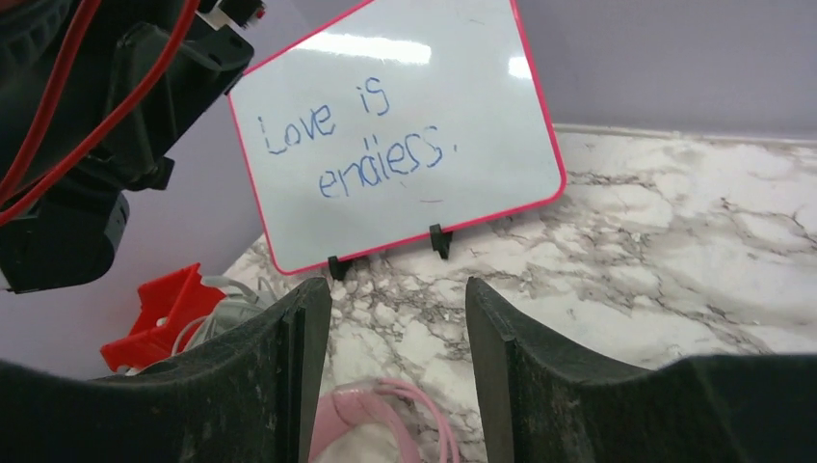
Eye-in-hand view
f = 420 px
[request] How far in front of the tool tip does the whiteboard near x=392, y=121 sit along the approach axis, ignoring sideways offset? I need it in cm.
[reply] ~35.4 centimetres
[request] How far in front of the tool tip does the pink headphones sit along the approach axis, ignoring sideways offset? I need it in cm.
[reply] ~4.6 centimetres
[request] how much left or right till im lined up with the pink headphones
I need it in cm.
[reply] 4.8 centimetres left
[request] does the tool need to go right to center on the whiteboard
Answer yes or no.
[reply] No
